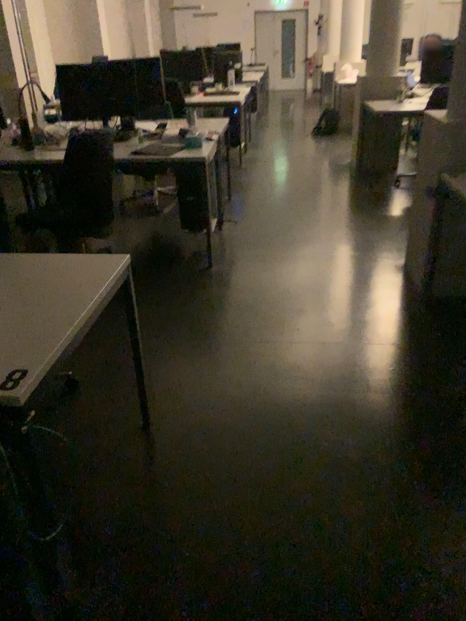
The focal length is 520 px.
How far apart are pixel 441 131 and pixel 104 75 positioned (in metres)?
2.35

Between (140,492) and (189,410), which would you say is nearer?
(140,492)

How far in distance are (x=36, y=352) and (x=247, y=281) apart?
2126 mm

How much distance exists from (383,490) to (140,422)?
96cm

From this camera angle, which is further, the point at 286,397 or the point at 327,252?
the point at 327,252

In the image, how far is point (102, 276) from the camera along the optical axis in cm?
161

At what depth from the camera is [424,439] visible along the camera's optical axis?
6.43 feet

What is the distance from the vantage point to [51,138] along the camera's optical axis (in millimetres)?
3777

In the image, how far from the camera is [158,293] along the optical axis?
3.16 meters

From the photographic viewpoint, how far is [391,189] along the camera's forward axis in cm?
478

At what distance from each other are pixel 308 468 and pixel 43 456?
998 millimetres

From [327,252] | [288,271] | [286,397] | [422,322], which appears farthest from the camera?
[327,252]

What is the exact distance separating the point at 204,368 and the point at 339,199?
9.35 feet

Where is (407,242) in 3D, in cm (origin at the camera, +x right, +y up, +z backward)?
(126, 44, -372)

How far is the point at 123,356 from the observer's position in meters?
2.56

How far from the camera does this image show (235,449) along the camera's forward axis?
1948mm

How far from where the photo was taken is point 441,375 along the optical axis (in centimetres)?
231

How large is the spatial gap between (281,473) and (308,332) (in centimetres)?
99

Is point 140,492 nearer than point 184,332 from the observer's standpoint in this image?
Yes

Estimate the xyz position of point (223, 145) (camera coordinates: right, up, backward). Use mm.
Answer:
(-66, 1197, -3916)

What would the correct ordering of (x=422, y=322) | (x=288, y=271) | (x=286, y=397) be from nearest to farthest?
(x=286, y=397)
(x=422, y=322)
(x=288, y=271)

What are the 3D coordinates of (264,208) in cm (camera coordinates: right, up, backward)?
(29, 84, -455)

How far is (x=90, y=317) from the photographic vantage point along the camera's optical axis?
1389 mm
